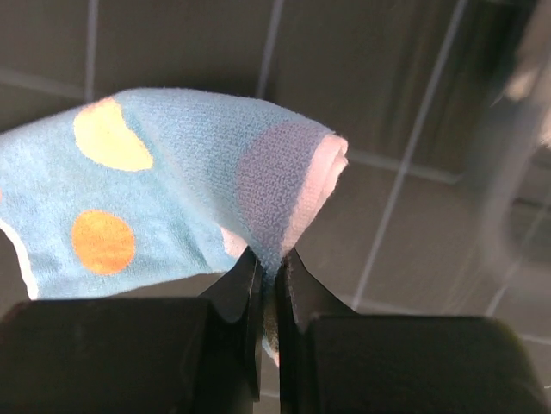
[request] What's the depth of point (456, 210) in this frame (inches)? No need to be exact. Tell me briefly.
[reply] The estimated depth of point (456, 210) from the camera is 9 inches.
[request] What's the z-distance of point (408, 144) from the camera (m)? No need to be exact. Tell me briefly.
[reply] Point (408, 144) sits 0.22 meters from the camera.
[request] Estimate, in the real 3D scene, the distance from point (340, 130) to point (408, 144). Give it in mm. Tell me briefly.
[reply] Taking depth into account, point (340, 130) and point (408, 144) are 46 millimeters apart.
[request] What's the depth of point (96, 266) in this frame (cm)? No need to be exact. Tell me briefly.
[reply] Point (96, 266) has a depth from the camera of 23 centimeters.
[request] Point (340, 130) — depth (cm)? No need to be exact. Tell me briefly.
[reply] Relative to the camera, point (340, 130) sits at a depth of 22 centimeters.
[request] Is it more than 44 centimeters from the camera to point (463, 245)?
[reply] No
